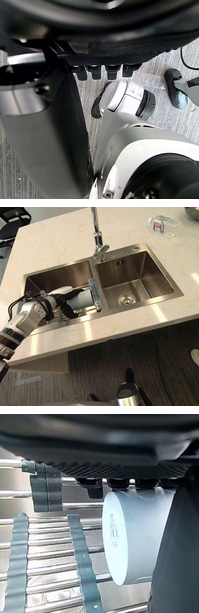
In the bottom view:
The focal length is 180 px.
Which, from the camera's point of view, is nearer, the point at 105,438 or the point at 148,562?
the point at 105,438

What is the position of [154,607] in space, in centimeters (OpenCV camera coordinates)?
(2.3, 3.9, 7.3)

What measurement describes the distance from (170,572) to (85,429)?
0.051 meters

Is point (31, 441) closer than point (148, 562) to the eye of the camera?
Yes

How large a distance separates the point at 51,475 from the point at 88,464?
10.6 cm

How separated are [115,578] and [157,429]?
92mm

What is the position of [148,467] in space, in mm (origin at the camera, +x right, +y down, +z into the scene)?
(18, -17, 68)

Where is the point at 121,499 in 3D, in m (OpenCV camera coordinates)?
(0.013, -0.007, 0.102)

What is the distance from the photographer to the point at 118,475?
0.080m

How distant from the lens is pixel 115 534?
10.7 cm

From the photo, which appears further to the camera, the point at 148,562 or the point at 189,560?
the point at 148,562

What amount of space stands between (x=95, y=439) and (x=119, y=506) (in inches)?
2.20

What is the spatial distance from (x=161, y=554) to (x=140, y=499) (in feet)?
0.129

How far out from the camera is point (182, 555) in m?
0.054

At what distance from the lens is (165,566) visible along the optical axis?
63 mm

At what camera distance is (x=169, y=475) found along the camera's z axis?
71 millimetres

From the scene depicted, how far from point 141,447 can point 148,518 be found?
49 mm

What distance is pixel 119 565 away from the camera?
0.339 ft

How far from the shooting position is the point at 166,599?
0.063 m

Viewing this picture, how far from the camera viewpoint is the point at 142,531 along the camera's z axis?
0.090 meters

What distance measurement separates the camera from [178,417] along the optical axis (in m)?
0.040
